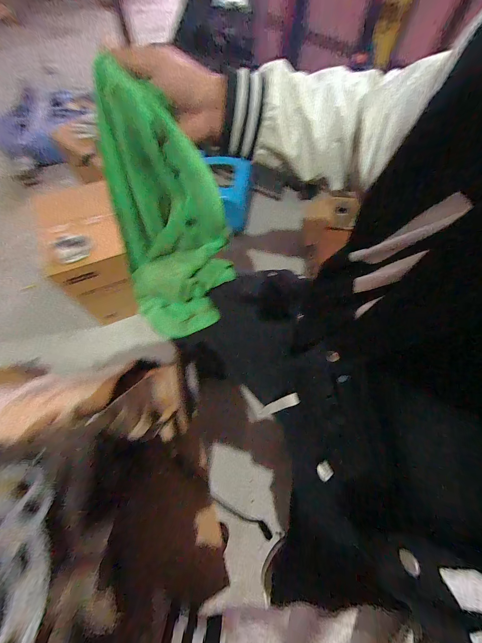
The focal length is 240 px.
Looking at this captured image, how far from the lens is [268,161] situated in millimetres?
315

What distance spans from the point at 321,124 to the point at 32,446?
0.432 metres

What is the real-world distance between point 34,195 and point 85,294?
1066mm

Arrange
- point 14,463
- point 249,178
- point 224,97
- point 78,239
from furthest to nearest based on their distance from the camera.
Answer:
point 78,239, point 249,178, point 224,97, point 14,463

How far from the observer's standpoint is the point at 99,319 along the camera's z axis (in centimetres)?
88.7

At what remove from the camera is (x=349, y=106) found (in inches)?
10.73

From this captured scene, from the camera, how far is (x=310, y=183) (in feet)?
1.117

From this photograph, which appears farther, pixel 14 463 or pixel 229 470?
pixel 229 470

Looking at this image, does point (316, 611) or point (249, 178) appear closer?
point (316, 611)

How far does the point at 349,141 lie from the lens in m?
0.295

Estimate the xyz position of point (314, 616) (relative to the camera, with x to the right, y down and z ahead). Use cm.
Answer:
(7.3, 29.3, 23.7)

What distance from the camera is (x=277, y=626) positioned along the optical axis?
0.226 m

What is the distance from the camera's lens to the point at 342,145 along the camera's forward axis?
11.78 inches

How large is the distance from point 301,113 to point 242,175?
0.309 ft

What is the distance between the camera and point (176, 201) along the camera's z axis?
0.353m

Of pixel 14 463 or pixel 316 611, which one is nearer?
pixel 14 463

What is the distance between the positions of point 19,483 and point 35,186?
5.539 ft

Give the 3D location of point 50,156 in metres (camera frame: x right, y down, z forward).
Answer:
(-1.052, -0.907, 1.311)

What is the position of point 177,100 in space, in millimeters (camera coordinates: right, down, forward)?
(-70, -244, 263)

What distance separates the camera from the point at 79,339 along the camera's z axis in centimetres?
90.9

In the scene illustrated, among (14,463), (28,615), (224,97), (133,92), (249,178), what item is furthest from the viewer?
(249,178)

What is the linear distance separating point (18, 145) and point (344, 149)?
1828 millimetres

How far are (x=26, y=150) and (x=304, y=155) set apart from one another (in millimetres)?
1736
